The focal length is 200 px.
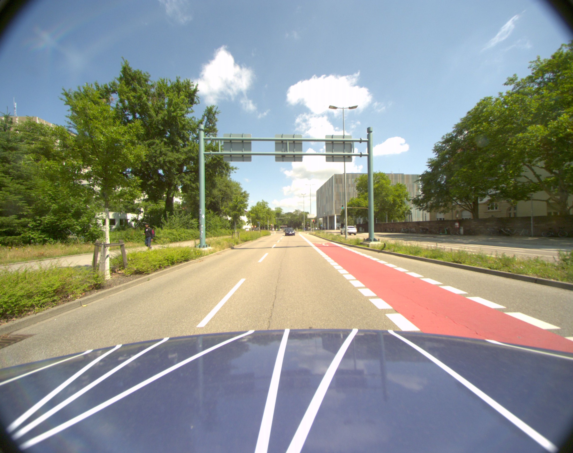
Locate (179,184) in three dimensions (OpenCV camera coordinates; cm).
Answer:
(-1102, -452, 2058)

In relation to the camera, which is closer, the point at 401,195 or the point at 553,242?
the point at 553,242

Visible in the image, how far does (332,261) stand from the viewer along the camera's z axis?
9316 mm

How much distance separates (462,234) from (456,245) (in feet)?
48.6

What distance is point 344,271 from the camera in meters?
7.19

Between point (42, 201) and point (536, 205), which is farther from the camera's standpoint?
point (536, 205)

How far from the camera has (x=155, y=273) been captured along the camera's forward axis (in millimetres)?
7266

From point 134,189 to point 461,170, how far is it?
1173 inches

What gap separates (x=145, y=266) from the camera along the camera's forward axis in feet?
21.9

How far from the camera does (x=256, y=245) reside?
61.3ft

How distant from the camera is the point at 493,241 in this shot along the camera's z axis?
65.7 ft

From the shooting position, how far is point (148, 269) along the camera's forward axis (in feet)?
22.1

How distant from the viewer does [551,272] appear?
506 centimetres

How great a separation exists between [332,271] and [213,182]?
24.3 m

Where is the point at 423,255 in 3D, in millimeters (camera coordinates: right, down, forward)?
(5809, 1150, 8632)

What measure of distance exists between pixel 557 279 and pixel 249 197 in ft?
131

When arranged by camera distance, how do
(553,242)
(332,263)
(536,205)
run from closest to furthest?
(332,263) → (553,242) → (536,205)

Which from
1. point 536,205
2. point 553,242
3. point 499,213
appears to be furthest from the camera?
point 499,213

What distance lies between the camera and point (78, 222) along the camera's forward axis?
43.3ft

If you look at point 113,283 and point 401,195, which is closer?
point 113,283

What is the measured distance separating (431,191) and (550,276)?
97.5 ft

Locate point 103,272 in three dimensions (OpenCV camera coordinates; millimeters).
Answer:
(-5284, 1246, 5767)

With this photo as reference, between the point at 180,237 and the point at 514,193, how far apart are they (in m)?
38.2
